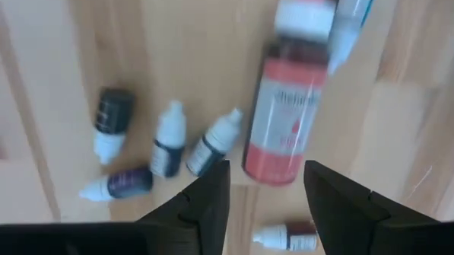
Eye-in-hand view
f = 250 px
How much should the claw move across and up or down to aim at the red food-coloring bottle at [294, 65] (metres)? Right: 0.014 m, then up: 0.041 m
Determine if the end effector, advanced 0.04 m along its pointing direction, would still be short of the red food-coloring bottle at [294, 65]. No
